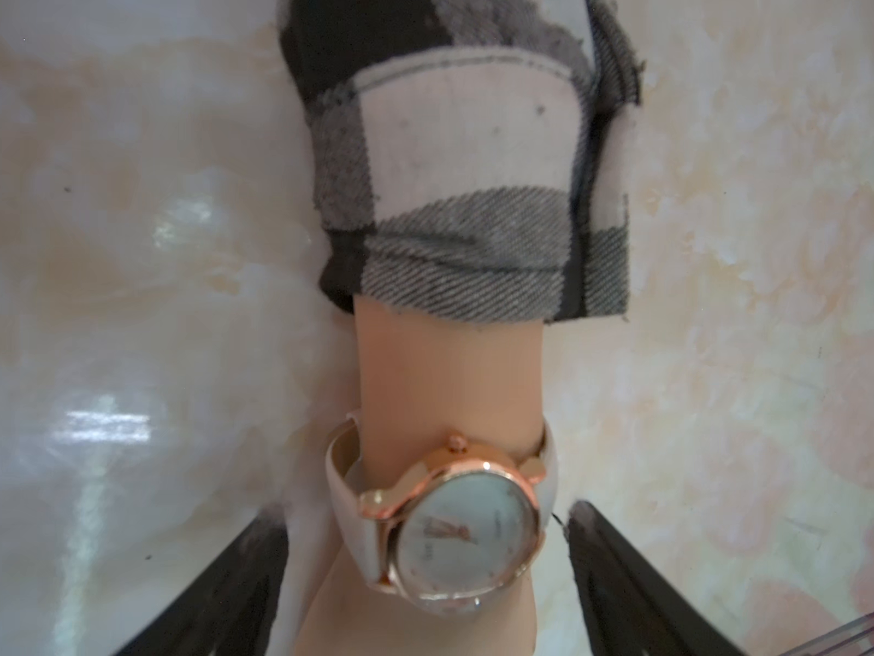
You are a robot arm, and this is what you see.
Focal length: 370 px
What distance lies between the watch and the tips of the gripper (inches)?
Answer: 0.8
